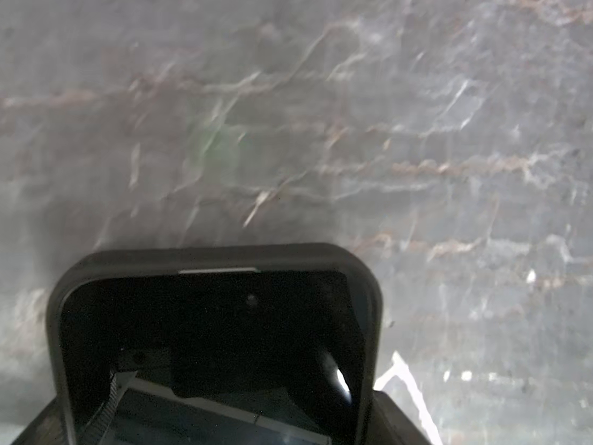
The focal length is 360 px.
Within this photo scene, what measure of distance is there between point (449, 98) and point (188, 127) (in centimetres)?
6.5

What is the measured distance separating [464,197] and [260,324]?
0.214ft

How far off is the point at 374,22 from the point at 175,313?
7.6cm

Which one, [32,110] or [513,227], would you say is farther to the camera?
[513,227]

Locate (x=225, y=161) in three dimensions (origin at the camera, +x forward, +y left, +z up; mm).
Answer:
(83, 17, 14)

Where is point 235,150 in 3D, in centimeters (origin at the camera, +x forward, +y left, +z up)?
(8.3, 1.5, 1.6)

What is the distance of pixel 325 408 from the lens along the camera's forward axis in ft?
0.30

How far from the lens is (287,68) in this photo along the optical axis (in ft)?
0.27

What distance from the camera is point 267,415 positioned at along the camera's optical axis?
0.09 m

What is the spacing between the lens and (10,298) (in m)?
0.07

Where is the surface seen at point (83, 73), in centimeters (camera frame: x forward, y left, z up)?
(6.7, 4.5, 2.9)

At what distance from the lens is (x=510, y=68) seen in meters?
0.10

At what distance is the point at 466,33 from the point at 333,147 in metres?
0.04

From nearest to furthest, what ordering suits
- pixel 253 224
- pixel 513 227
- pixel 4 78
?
1. pixel 4 78
2. pixel 253 224
3. pixel 513 227

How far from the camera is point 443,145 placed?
0.336ft

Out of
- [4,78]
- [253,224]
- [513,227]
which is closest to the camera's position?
[4,78]

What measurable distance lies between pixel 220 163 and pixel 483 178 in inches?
2.83

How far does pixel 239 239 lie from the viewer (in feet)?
0.29

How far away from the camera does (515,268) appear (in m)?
0.12

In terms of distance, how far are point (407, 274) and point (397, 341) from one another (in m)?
0.02

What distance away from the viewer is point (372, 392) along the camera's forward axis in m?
0.10

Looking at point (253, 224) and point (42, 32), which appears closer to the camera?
point (42, 32)

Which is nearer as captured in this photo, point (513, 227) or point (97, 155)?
point (97, 155)
